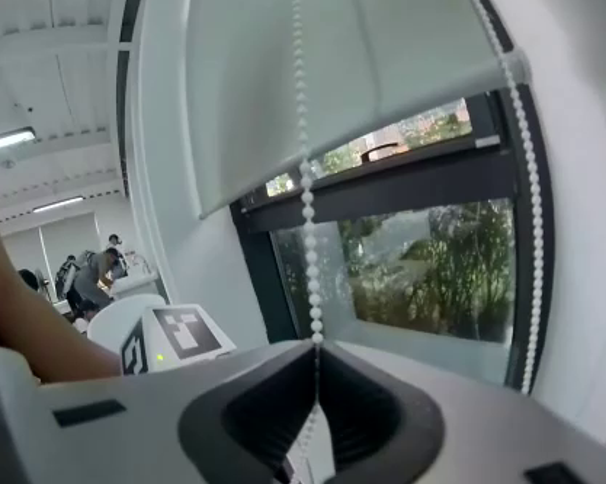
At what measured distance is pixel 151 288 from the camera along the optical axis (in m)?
2.04

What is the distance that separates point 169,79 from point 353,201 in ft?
2.41

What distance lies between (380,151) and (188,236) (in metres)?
0.63

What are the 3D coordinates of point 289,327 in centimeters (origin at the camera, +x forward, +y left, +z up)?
(86.3, 5.6, -34.9)

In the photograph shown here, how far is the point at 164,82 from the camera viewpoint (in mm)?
563

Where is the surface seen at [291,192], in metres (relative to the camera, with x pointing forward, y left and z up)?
(0.540, 0.030, 0.124)

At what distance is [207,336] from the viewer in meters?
0.18

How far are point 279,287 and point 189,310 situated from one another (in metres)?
0.65

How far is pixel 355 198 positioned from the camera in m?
0.41

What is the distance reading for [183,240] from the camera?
0.65 m

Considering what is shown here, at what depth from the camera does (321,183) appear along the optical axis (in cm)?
45.1

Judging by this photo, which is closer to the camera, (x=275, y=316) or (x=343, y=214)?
(x=343, y=214)

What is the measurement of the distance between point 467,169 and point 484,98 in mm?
101

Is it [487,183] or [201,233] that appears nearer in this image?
[487,183]

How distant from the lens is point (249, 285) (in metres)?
0.77

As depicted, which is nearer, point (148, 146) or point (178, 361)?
point (178, 361)

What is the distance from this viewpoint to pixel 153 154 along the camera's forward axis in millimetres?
576

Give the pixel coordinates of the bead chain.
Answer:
[304,150]
